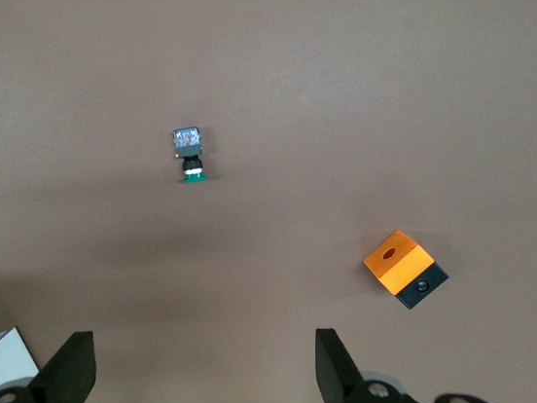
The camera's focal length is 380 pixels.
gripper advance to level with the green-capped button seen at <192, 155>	15.3 inches
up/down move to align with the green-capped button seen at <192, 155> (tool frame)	up by 3.1 inches
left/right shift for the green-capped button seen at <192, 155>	left by 1.6 inches
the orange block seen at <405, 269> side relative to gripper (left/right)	right
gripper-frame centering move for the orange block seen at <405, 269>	right by 9.9 inches; down by 2.9 inches
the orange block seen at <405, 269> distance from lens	20.0 inches
